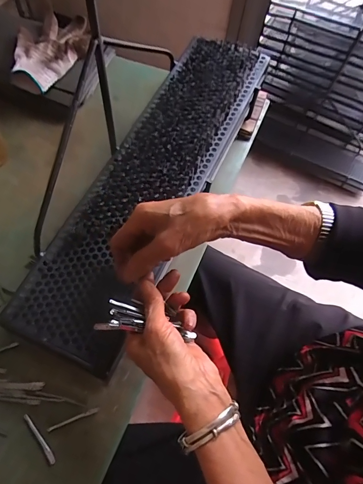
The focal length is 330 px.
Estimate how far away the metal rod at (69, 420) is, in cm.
41.3
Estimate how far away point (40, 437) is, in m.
0.385
